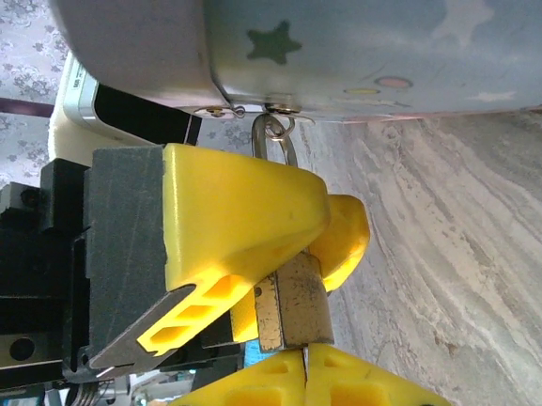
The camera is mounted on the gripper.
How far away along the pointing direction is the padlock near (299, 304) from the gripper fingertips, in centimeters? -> Approx. 0.5 centimeters.
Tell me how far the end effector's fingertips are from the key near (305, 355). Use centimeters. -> 1.0 centimeters away.
